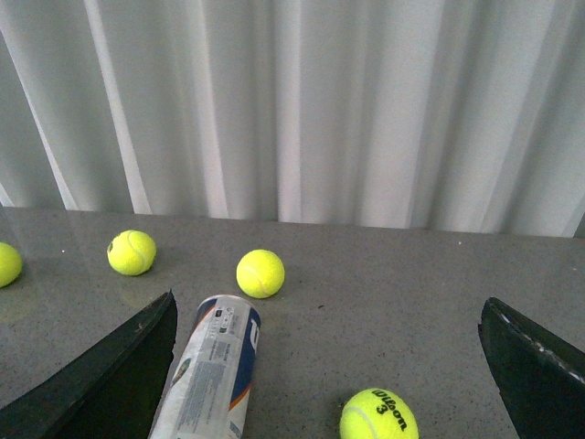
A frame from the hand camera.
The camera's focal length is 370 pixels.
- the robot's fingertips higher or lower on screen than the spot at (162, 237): lower
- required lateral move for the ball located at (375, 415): right
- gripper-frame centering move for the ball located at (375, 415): right: 61 mm and down: 224 mm
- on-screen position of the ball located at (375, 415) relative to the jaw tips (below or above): below
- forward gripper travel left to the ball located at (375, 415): 108 mm
